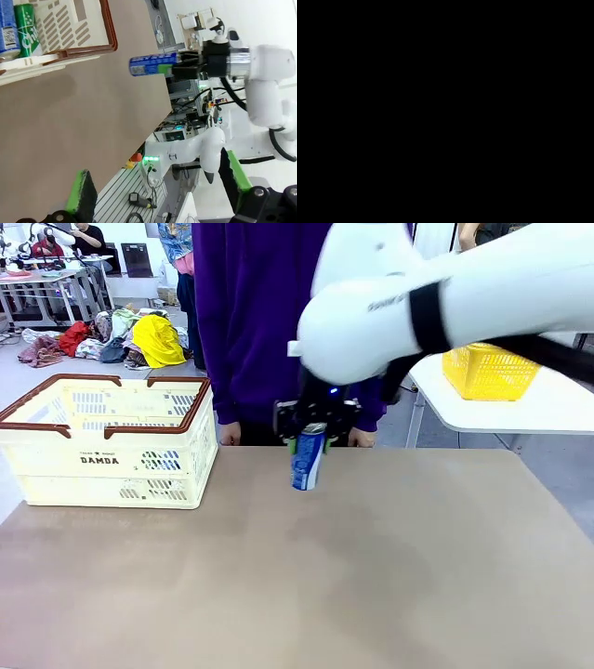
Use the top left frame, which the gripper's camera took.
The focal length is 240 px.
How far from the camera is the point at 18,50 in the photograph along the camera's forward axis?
0.367m

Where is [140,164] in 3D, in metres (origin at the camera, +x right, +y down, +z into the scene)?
(-0.036, 0.251, 1.106)

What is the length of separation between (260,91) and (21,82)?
55.4cm

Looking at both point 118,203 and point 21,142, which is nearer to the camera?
point 21,142

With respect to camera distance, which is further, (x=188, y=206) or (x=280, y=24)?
(x=280, y=24)

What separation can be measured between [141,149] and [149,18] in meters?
0.645

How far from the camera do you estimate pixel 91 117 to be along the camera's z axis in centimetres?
62.4

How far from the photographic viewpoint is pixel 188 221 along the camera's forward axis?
128.7 centimetres

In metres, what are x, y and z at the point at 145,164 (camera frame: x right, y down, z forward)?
(-0.015, 0.252, 1.111)

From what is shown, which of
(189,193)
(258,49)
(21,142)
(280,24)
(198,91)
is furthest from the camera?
(280,24)

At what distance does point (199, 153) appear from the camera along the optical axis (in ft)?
3.513

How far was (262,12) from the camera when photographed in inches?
140.83

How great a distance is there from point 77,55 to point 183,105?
2.554 meters

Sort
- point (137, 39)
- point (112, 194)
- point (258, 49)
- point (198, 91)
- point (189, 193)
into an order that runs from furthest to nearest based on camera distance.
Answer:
point (198, 91)
point (189, 193)
point (137, 39)
point (112, 194)
point (258, 49)

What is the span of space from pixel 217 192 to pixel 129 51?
3.552 m

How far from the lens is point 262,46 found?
513 millimetres

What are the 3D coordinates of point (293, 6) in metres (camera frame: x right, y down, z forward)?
(2.567, -1.798, 3.291)

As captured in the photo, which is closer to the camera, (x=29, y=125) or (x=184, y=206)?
(x=29, y=125)

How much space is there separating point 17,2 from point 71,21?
151 mm

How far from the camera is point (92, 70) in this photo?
0.654 meters

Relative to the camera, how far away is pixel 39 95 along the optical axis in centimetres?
46.4

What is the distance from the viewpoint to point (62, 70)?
537 mm

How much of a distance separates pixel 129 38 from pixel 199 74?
42.7cm
